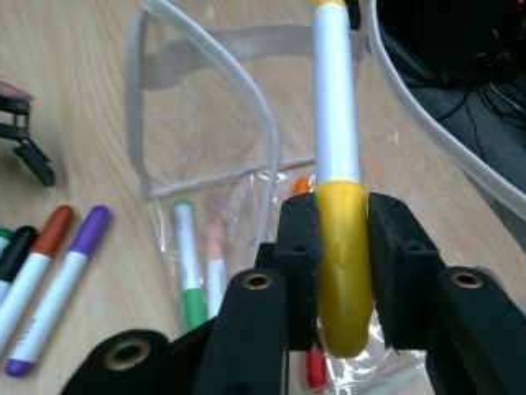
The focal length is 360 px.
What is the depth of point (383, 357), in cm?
31.5
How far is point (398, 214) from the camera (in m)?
0.090
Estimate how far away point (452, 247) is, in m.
0.401
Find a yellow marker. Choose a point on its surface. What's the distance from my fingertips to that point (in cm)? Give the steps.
Where the fingertips would meet: pixel (339, 218), depth ~ 11.2 cm
Yellow marker: pixel (339, 193), depth ~ 10.8 cm
Forward = object depth - fingertip depth = 10.8 - 11.2 = -0.4 cm
Right of the fingertips ~ 0.0 cm
Down from the fingertips ~ -0.8 cm
Straight-line distance = sqrt(forward**2 + right**2 + down**2) = sqrt((-0.4)**2 + 0.0**2 + (-0.8)**2) = 0.9 cm
